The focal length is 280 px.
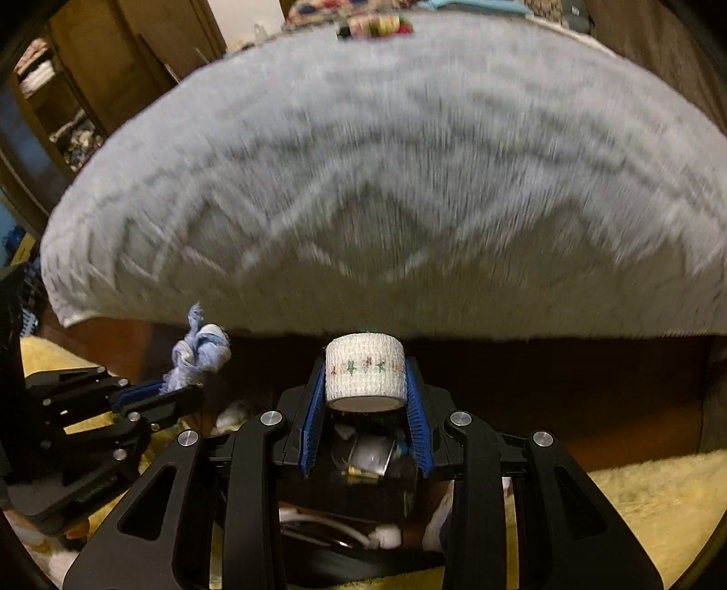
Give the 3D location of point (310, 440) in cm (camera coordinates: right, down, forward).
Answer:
(-1.6, 4.3, 7.7)

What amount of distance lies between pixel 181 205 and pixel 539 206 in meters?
0.193

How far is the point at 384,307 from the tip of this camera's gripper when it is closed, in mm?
48

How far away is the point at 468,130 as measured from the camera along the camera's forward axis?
99mm

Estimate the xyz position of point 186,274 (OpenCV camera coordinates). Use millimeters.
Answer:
(-125, -17, 170)

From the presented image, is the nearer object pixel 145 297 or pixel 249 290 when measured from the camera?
pixel 249 290

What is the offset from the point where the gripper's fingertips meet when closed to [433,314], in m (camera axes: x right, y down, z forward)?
(0.040, -0.027, 0.033)

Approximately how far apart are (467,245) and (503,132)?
0.055 m

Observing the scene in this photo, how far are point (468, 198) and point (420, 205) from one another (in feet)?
0.068

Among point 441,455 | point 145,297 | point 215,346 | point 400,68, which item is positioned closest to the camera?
point 441,455

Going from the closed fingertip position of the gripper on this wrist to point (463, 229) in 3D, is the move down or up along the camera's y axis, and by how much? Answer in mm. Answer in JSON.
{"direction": "up", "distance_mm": 66}

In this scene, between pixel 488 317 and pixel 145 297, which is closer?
pixel 488 317

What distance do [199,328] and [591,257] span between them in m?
0.224

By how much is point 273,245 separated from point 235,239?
1.00 inches

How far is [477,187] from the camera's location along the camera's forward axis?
0.338 feet

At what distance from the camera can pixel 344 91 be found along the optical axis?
117mm

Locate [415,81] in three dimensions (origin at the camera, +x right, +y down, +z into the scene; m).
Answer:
(0.026, -0.109, 0.108)

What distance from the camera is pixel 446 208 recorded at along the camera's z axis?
110 mm

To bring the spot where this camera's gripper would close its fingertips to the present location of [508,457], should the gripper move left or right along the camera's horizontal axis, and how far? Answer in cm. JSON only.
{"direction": "right", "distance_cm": 4.0}

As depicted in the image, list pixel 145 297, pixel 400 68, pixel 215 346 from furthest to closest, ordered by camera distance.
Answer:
1. pixel 145 297
2. pixel 215 346
3. pixel 400 68

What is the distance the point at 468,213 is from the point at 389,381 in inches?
2.95

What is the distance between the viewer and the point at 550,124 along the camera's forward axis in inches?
3.47

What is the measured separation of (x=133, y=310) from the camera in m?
0.230

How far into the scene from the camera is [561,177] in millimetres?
91

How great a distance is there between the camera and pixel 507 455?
0.206 ft

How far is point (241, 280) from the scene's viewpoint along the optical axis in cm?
16.6
